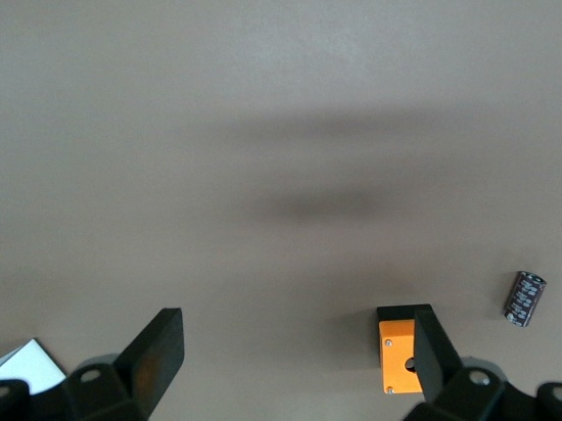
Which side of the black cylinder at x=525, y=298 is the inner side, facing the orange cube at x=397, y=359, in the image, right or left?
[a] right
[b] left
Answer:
[b]
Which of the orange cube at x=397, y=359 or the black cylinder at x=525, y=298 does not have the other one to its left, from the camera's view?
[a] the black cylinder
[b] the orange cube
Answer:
[b]
